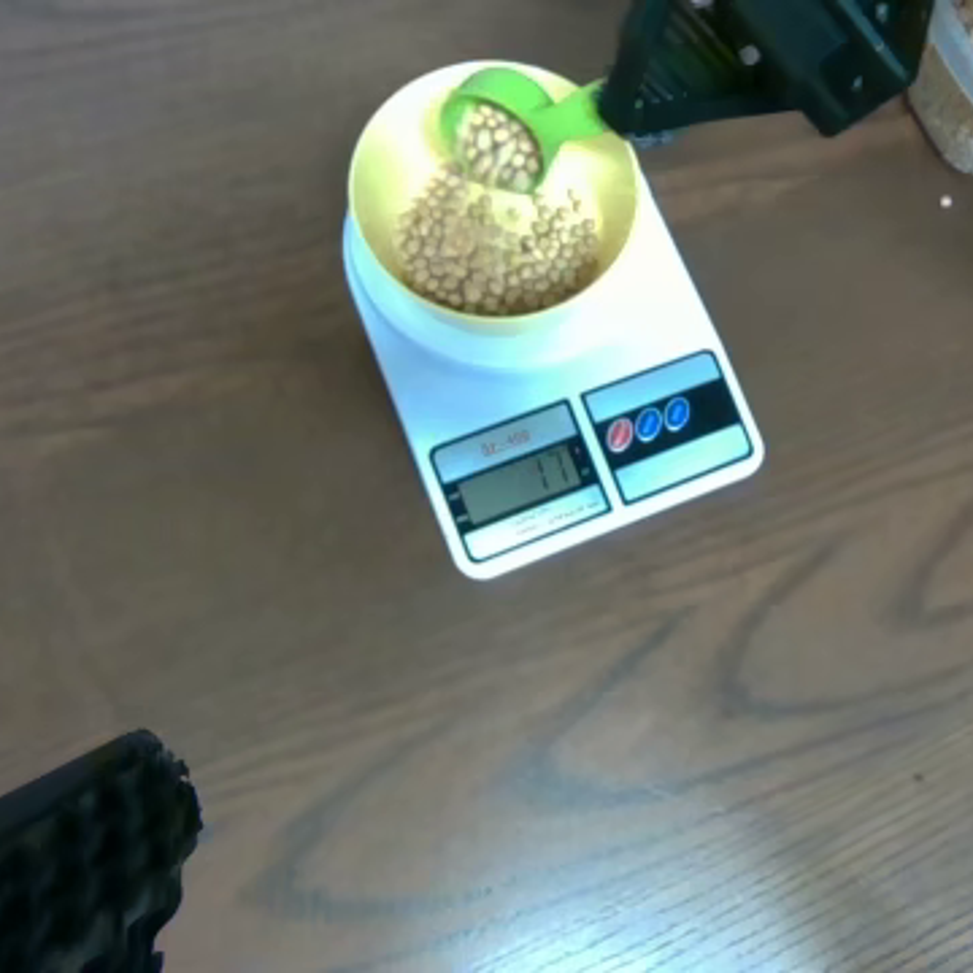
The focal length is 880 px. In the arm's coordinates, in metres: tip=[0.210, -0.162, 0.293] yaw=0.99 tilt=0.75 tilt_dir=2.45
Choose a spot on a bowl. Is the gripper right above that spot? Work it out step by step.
Bowl: at (387, 201)
Spot straight below the gripper: (530, 761)
Gap right in the picture ~ -0.072 m
Gap up in the picture ~ 0.228 m
Picture right, in the arm's axes = (cos(yaw), sin(yaw)) = (cos(0.99), sin(0.99)) = (0.549, 0.836)
Picture up, in the arm's axes = (-sin(yaw), cos(yaw)) = (-0.836, 0.549)
Move = gap right * picture right + gap up * picture up = -0.072 * (0.549, 0.836) + 0.228 * (-0.836, 0.549) = (-0.230, 0.065) m
Goal = tip + move = (0.210, -0.162) + (-0.230, 0.065) = (-0.020, -0.097) m
Distance to move = sqrt((-0.230)**2 + 0.065**2) = 0.239 m
Lined up (within 0.02 m)? 0.239 >= 0.02, so no
